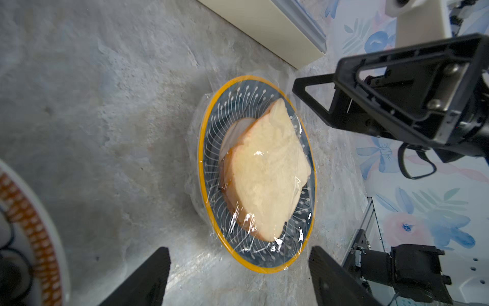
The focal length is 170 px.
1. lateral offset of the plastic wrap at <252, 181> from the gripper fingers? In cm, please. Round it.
Estimate: 1 centimetre to the right.
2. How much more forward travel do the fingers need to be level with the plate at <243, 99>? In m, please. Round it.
0.14 metres along the approach axis.
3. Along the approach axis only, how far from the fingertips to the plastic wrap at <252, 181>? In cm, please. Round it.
Roughly 7 centimetres.
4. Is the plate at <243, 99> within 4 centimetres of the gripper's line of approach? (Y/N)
N
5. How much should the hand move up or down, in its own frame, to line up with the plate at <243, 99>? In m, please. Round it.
It's 0.05 metres up.
